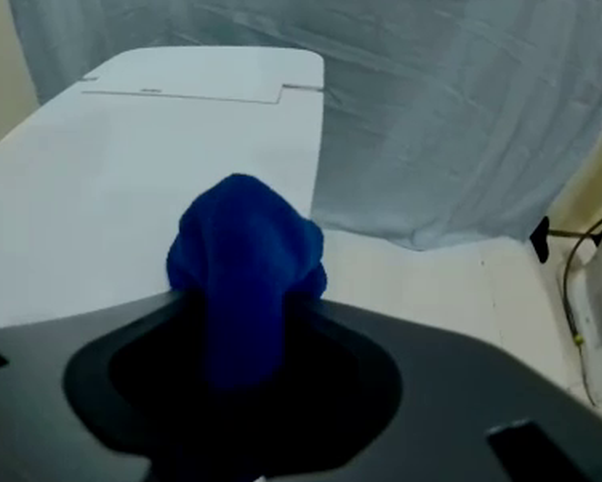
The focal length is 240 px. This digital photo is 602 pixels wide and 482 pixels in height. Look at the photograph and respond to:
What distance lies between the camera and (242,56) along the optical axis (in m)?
0.288

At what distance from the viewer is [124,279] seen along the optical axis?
4.71 inches

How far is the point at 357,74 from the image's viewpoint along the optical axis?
42.5cm

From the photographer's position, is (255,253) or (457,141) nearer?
(255,253)

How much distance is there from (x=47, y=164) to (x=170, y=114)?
0.461 feet

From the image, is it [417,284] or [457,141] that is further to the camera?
[417,284]

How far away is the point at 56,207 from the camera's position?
0.127 metres

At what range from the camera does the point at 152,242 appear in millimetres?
134

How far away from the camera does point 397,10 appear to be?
0.317 m

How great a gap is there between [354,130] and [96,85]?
20.87 inches

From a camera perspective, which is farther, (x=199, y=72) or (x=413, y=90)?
(x=413, y=90)

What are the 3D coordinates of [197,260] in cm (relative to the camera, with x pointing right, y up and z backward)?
(-4.4, -1.0, -10.2)

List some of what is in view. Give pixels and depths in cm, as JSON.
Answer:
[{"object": "cloth", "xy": [244, 255], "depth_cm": 9.8}]

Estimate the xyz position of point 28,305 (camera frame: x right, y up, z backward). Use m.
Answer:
(-0.159, -0.055, -0.093)

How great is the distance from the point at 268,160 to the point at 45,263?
0.598ft

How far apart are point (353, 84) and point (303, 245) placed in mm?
475

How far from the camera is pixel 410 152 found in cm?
56.0

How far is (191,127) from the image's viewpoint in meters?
0.194
